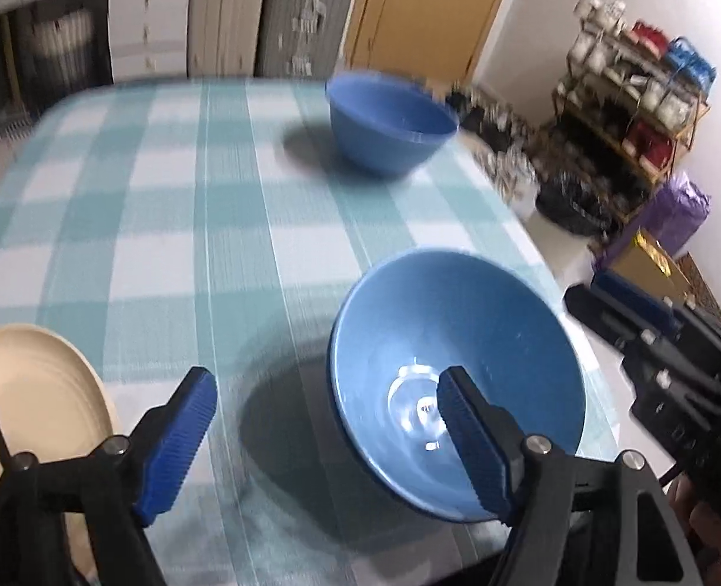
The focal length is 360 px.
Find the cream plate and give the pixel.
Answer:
(18, 438)

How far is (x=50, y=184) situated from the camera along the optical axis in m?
0.28

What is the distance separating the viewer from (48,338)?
173 millimetres

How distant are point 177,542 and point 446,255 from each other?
251 mm

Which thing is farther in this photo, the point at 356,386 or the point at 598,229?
the point at 598,229

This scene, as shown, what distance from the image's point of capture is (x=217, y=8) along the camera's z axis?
974 mm

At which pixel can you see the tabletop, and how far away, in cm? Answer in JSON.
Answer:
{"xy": [165, 214], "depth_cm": 30.5}

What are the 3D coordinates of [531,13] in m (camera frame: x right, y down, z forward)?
(1.088, -1.643, 1.510)

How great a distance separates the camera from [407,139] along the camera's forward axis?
13.37 inches

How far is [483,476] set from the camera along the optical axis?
0.08 metres

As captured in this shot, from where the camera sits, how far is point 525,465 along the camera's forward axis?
71 millimetres

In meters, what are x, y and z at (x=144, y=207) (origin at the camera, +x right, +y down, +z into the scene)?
(-0.211, -0.082, 0.303)

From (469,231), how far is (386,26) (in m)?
1.90

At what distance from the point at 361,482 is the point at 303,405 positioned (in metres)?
0.07

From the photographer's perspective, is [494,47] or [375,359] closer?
[375,359]

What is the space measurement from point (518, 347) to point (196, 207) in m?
0.31

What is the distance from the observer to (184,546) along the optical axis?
0.16 m

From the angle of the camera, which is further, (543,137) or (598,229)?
(543,137)

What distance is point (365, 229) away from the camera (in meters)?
0.36
